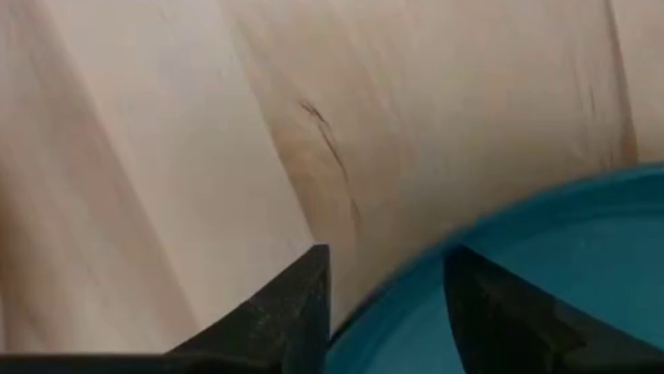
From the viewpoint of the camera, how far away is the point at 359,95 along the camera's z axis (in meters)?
0.113

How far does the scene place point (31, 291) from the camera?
0.131 metres

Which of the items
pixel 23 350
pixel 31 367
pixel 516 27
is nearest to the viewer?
pixel 31 367

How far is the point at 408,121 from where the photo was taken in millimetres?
115

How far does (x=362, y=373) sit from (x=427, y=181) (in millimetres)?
59

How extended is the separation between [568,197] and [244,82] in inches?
3.40

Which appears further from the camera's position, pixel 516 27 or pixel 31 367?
pixel 516 27

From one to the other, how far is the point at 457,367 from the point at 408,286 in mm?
31

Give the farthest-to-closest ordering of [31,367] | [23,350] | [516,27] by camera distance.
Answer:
[23,350]
[516,27]
[31,367]

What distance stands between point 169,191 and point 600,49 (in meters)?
0.119

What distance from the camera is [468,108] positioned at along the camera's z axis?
11.3 cm

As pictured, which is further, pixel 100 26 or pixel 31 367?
pixel 100 26

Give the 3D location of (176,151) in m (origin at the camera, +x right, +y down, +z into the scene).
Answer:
(-0.041, -0.009, 0.119)

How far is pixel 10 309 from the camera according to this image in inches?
5.25

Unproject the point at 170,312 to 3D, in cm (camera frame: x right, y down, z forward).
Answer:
(-4.7, 3.7, 13.2)

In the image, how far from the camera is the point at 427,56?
11.0 centimetres

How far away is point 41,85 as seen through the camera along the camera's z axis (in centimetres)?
11.5

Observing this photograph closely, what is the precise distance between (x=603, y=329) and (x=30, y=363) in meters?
0.070

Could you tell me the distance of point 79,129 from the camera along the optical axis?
118 mm

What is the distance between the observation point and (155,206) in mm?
123

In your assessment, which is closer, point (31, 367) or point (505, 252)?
point (31, 367)

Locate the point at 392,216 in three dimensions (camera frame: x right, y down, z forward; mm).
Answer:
(17, 8, 122)

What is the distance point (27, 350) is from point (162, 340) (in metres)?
0.042
